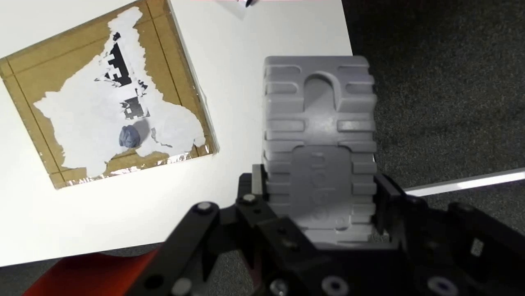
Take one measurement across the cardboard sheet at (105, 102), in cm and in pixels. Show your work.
Physical size ≈ 20.8 cm
Edge pixels: (79, 26), (129, 172)
Apparent size = √((129 − 79)² + (172 − 26)²) = 154 px
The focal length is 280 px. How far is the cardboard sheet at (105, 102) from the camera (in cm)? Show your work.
Depth = focal length × physical size ÷ apparent size = 280 × 20.8 ÷ 154 = 37.8 cm
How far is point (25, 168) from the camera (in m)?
0.46
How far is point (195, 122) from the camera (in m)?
0.38
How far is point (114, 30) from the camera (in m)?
0.36
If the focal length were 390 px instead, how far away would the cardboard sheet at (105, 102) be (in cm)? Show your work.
Depth = focal length × physical size ÷ apparent size = 390 × 20.8 ÷ 154 = 52.7 cm
